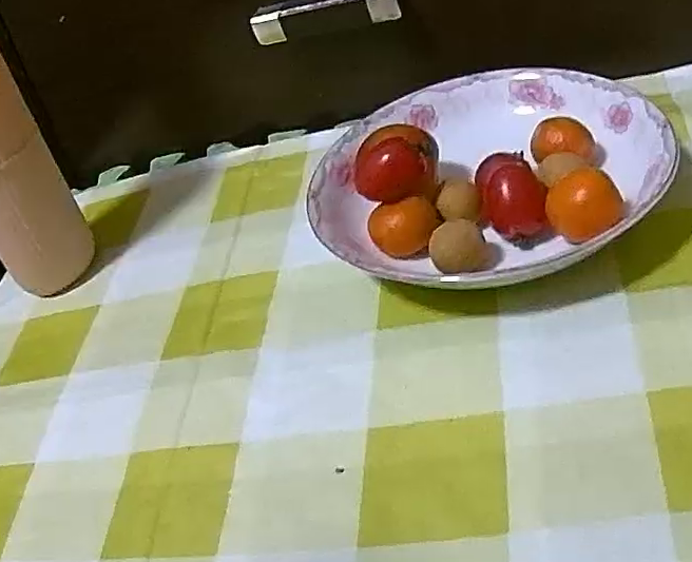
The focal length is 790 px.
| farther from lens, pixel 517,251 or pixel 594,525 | Pixel 517,251 |
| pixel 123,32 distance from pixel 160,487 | 32.0 cm |
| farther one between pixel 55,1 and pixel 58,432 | Pixel 55,1 |
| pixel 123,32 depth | 49.8 cm |
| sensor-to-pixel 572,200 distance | 33.4 cm |
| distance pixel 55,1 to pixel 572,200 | 37.2 cm |
